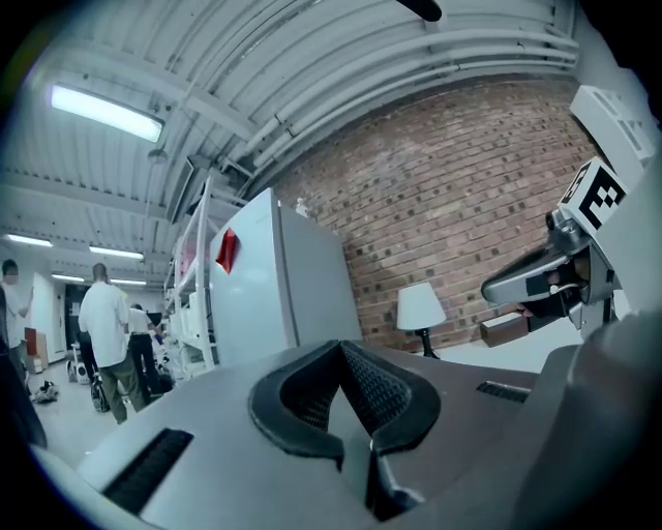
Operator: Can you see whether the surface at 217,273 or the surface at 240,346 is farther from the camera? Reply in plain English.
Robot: The surface at 217,273, it's more distant.
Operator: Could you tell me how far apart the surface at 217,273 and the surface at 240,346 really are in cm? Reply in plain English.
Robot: Approximately 32.5 centimeters.
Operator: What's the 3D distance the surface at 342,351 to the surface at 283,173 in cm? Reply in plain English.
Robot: I get 168.3 centimeters.
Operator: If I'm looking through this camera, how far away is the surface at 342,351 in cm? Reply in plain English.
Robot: Close to 9.8 centimeters.
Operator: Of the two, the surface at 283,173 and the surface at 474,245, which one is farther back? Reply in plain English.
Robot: The surface at 283,173 sits farther back.
